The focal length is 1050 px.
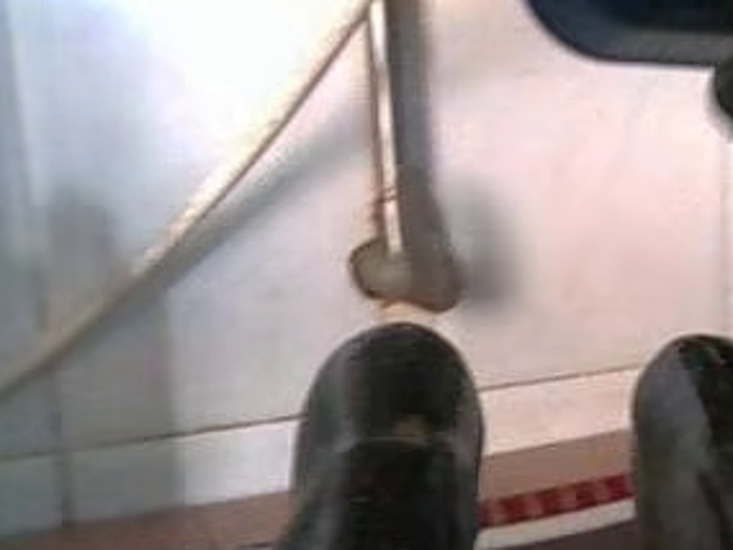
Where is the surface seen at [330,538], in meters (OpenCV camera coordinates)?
(-0.002, 0.017, 0.068)

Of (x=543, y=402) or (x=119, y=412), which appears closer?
(x=119, y=412)

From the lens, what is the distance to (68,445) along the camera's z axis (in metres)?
0.488

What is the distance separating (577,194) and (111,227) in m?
0.242

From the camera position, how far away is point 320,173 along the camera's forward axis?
0.513 m

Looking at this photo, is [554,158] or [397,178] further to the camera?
[554,158]

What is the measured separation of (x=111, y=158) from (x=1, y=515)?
16.9cm

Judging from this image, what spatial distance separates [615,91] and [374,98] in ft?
0.491

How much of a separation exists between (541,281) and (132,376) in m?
0.217

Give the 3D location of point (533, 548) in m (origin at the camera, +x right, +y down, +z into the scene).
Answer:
(0.077, 0.127, 0.468)

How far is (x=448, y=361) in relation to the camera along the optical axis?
0.101 m

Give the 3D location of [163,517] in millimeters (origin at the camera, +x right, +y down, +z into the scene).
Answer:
(-94, 115, 492)

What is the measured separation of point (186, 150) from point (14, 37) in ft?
0.280

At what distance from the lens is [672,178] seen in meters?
0.580

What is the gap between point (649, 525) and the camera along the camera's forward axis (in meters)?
0.093

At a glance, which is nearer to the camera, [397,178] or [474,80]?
[397,178]

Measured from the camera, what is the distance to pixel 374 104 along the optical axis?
1.634 feet

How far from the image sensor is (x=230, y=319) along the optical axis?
0.506 meters

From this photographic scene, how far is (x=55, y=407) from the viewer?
48.4 cm

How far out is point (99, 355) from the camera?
48.8 cm

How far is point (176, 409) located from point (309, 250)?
3.92 inches
